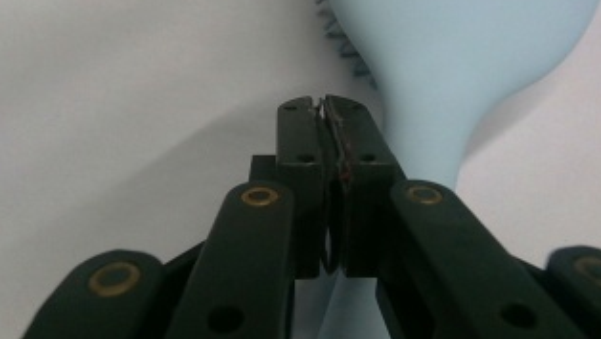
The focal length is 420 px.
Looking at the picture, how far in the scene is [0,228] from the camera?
0.108 meters

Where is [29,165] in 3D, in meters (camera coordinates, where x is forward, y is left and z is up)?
(0.110, 0.072, 0.001)

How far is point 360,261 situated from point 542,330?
1.44 inches

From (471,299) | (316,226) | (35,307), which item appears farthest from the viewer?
(35,307)

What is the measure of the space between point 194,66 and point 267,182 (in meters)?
0.055

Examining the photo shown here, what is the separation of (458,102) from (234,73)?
62mm

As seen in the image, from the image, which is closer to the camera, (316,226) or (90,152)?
(316,226)

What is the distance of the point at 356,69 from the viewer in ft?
0.403

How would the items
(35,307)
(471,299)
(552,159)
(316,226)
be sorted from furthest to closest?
(552,159)
(35,307)
(316,226)
(471,299)

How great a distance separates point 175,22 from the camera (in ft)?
0.382

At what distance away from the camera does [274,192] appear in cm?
7.6

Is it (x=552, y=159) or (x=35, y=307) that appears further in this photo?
(x=552, y=159)

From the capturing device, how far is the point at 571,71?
0.136 m

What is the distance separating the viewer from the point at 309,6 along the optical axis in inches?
4.83

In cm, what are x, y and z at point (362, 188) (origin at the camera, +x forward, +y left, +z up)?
(7.8, -1.2, -0.4)

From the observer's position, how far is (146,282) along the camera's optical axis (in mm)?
56

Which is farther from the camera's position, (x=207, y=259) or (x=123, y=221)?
(x=123, y=221)

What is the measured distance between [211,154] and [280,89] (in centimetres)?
2.7

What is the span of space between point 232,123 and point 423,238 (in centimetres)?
7.1

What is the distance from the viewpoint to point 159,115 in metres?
0.115

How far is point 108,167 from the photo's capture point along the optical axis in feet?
0.370

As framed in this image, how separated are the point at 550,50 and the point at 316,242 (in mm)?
67

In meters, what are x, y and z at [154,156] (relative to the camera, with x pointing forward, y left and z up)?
(0.115, 0.041, 0.004)
